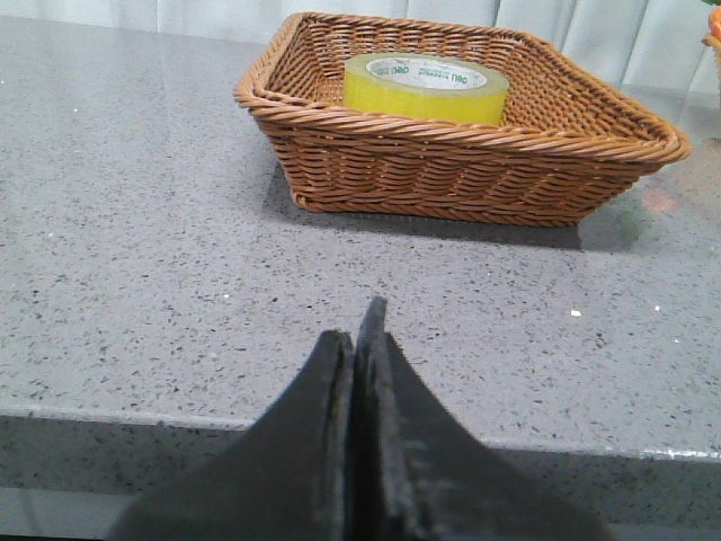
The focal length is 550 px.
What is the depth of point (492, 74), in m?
0.384
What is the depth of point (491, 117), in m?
0.351
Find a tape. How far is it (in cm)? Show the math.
Location: (425, 89)
Endpoints: (344, 78), (506, 94)
Apparent size = √((506 - 344)² + (94 - 78)²) = 163 px
Real size ≈ 10.5 cm
Distance from the camera = focal length × real size / apparent size = 550 × 10.5 / 163 = 35.4 cm
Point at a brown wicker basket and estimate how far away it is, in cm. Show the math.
Location: (451, 169)
Endpoints: (240, 106), (686, 136)
Apparent size = √((686 - 240)² + (136 - 106)²) = 447 px
Real size ≈ 23.2 cm
Distance from the camera = focal length × real size / apparent size = 550 × 23.2 / 447 = 28.5 cm
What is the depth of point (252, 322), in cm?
22.8
